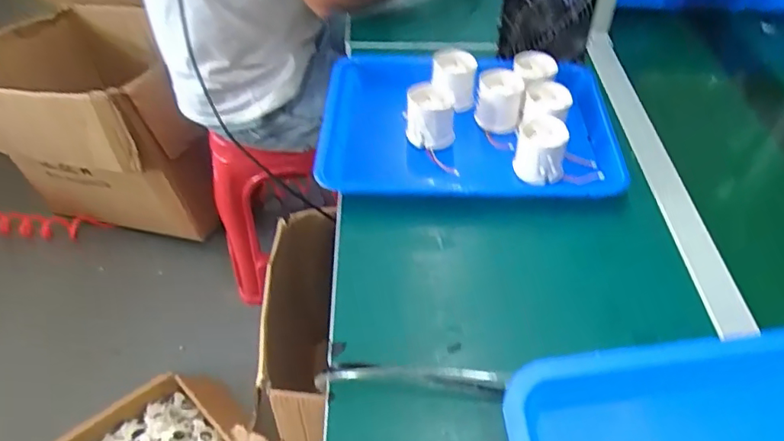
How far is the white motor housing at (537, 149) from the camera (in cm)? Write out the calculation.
Endpoints: (542, 114), (541, 185)
Real size ≈ 7.7 cm
Size in the image = √((542 − 541)² + (185 − 114)²) = 71 px
Focal length ≈ 540 px
Distance from the camera = focal length × real size ÷ size in the image = 540 × 7.7 ÷ 71 = 58.6 cm
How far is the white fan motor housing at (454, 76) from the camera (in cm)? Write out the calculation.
Endpoints: (456, 49), (456, 112)
Real size ≈ 7.7 cm
Size in the image = 112 − 49 = 63 px
Distance from the camera = focal length × real size ÷ size in the image = 540 × 7.7 ÷ 63 = 66.0 cm
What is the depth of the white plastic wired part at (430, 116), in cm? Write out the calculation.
Endpoints: (429, 83), (429, 150)
Real size ≈ 7.6 cm
Size in the image = 150 − 83 = 67 px
Distance from the camera = focal length × real size ÷ size in the image = 540 × 7.6 ÷ 67 = 61.3 cm
